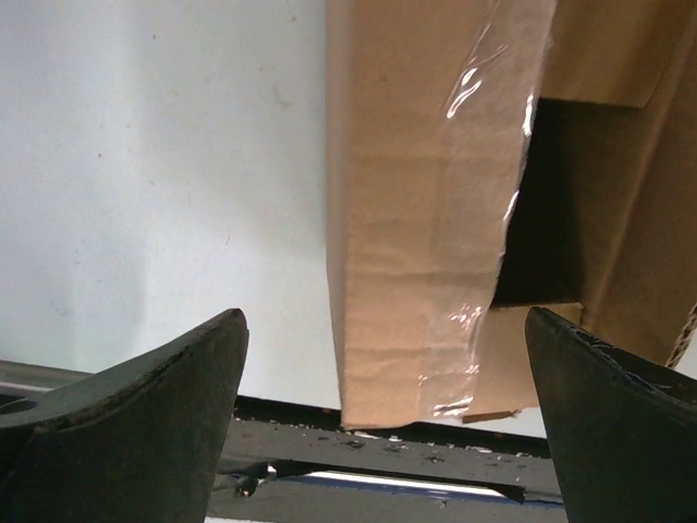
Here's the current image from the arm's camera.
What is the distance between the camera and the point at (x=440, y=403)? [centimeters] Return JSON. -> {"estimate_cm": 17.6}
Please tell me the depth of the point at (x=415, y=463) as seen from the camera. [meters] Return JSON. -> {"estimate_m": 0.380}
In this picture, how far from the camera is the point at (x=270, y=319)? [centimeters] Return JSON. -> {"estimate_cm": 30.5}
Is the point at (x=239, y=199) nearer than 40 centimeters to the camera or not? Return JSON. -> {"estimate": true}
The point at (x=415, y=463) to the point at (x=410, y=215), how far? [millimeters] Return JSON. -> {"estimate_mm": 305}
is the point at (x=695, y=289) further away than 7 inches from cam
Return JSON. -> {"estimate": false}
